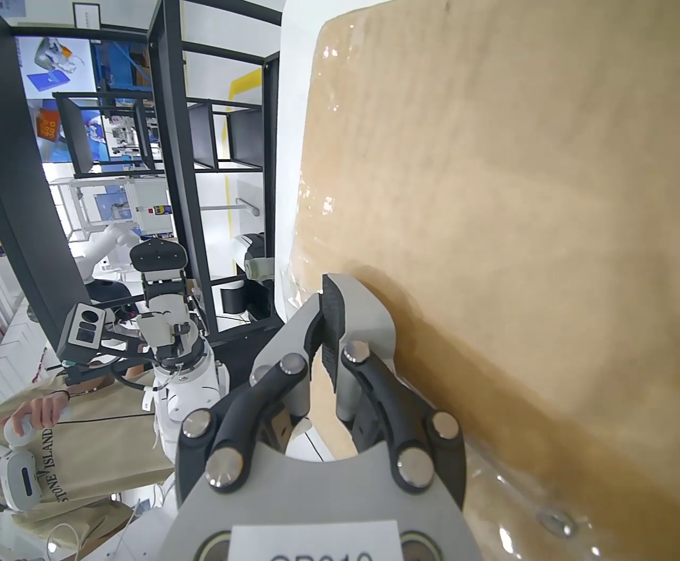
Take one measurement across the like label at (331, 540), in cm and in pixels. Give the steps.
Real size ≈ 3.6 cm
Opposite edges: (231, 540), (400, 540)
Apparent size = 400 - 231 = 169 px
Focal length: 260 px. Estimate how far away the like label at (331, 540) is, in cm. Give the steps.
Depth = focal length · real size / apparent size = 260 · 3.6 / 169 = 5.5 cm
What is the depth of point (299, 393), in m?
0.084
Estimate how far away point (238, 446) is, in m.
0.062
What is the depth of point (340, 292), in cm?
10.1
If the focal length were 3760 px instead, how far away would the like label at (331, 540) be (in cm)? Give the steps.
Depth = focal length · real size / apparent size = 3760 · 3.6 / 169 = 80.1 cm
